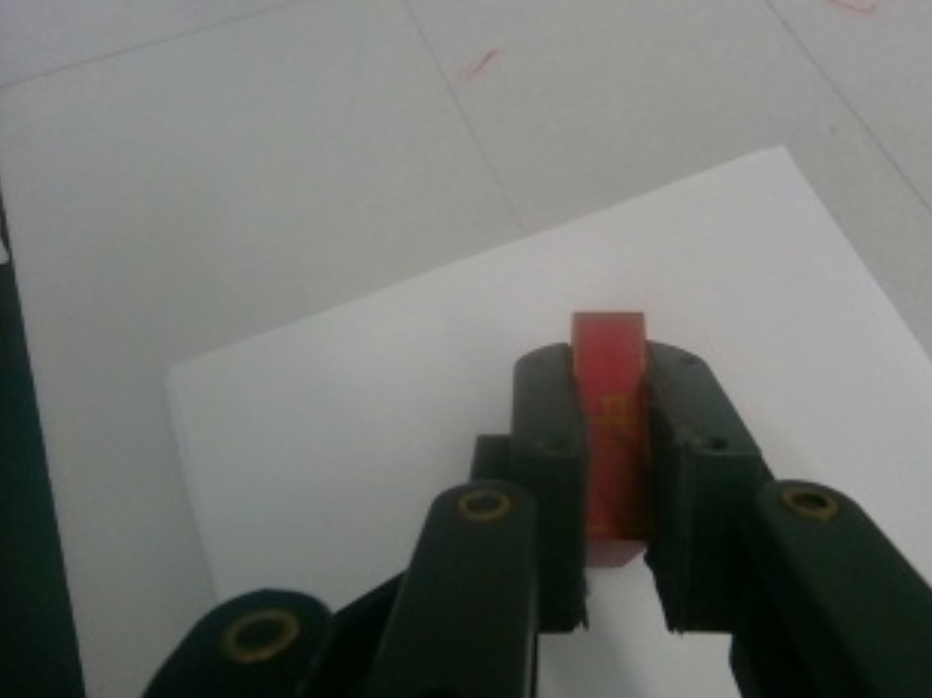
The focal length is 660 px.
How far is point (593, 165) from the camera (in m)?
0.158
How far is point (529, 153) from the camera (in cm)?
15.9
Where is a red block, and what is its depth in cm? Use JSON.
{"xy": [605, 335], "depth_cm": 10.3}
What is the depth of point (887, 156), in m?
0.161
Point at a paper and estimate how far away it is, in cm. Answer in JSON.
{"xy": [335, 414], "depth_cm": 13.3}
